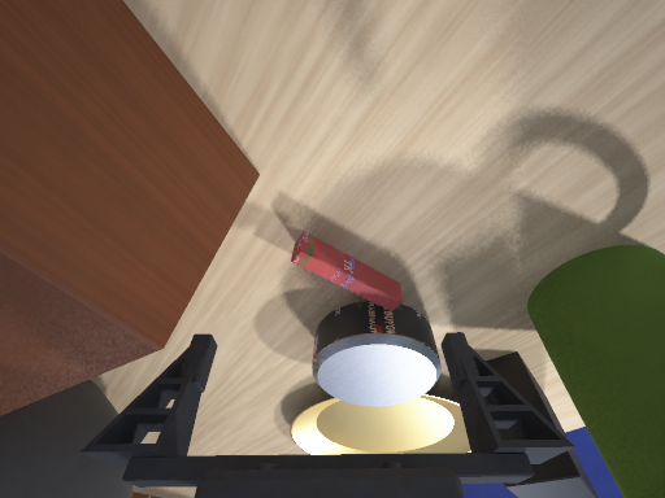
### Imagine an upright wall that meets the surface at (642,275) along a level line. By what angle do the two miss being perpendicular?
86°

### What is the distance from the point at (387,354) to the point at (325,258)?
7 centimetres

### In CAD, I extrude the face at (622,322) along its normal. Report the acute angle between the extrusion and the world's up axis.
87°

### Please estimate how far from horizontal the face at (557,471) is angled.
88°

